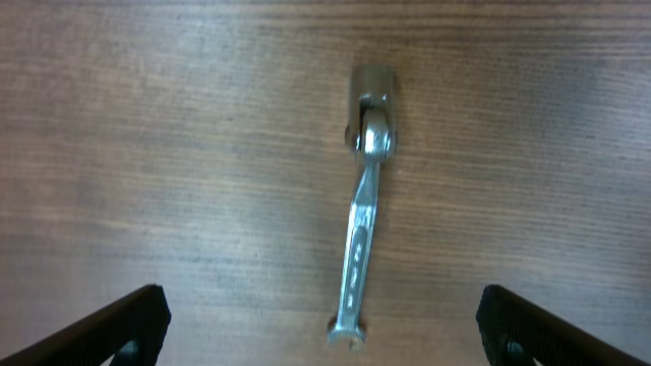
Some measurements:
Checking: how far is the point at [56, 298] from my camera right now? 0.171 m.
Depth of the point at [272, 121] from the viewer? 0.135 m.
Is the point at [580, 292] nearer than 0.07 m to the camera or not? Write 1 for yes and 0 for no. 0
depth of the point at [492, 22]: 0.120 m.
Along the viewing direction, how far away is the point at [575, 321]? 0.169 m.
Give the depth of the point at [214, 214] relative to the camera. 0.151 m.
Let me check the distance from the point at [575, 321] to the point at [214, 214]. 0.190 m.
